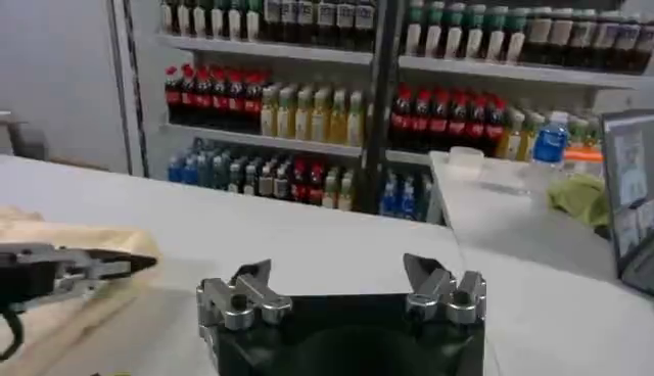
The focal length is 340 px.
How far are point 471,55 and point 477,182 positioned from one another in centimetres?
59.7

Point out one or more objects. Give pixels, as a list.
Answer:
- shirt (41,230)

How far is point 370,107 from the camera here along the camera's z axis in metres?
1.23

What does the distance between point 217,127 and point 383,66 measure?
736mm

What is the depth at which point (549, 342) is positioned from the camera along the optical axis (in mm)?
386

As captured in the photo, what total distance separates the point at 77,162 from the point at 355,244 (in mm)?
2531

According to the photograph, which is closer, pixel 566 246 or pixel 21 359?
pixel 21 359

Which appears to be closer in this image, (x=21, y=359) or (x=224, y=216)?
(x=21, y=359)

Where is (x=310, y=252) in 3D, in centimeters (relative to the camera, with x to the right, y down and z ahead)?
(-3.2, 8.9, 51.6)

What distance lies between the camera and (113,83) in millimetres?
2063

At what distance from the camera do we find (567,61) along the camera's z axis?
1.24 m

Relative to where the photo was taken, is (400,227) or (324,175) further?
(324,175)

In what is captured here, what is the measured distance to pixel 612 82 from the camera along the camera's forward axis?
1194 millimetres

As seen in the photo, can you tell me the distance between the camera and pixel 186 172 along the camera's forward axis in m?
1.51

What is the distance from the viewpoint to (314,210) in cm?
65.2

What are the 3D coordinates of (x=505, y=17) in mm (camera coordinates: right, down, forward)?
(620, -628, 1192)

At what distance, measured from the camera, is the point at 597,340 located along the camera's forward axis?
1.298ft

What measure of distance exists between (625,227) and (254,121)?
49.82 inches
